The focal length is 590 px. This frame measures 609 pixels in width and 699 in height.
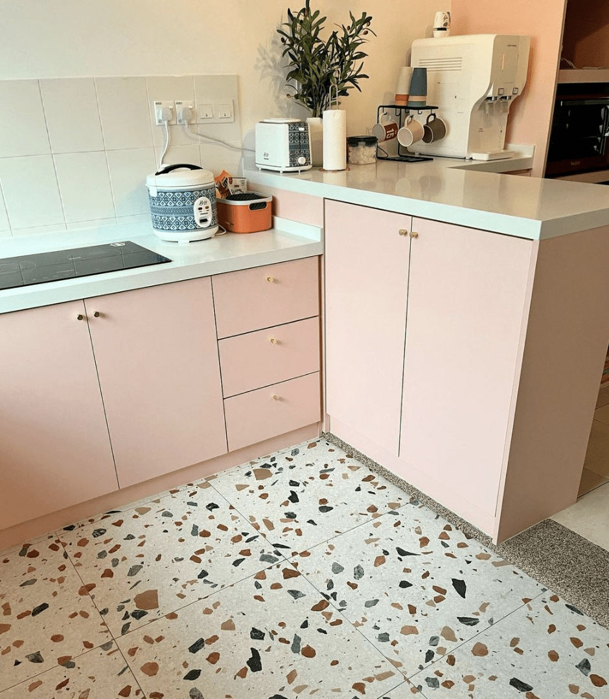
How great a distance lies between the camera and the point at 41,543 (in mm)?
1854

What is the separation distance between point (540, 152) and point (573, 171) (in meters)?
0.25

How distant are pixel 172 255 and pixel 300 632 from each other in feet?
3.91

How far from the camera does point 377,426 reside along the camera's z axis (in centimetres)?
208

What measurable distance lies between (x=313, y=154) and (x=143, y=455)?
4.54 feet

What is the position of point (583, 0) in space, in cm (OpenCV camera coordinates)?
(136, -171, 288)

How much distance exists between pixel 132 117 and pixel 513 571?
76.9 inches

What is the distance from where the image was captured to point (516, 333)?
59.1 inches

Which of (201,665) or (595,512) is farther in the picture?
(595,512)

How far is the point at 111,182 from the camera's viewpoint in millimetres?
2141

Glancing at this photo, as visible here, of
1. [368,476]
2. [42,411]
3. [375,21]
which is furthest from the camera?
[375,21]

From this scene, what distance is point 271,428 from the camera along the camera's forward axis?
7.28 feet

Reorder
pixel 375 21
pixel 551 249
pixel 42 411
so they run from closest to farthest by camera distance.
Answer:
pixel 551 249, pixel 42 411, pixel 375 21

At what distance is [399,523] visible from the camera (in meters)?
1.90

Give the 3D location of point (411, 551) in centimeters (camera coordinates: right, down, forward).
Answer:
(32, 61, 178)

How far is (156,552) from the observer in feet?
5.89

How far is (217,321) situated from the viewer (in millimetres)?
1950

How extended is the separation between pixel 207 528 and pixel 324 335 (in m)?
0.81

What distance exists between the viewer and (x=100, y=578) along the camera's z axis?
170cm

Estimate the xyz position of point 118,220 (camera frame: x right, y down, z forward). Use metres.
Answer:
(-0.69, -0.48, 2.20)

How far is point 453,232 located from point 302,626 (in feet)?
3.67

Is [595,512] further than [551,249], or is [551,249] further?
[595,512]
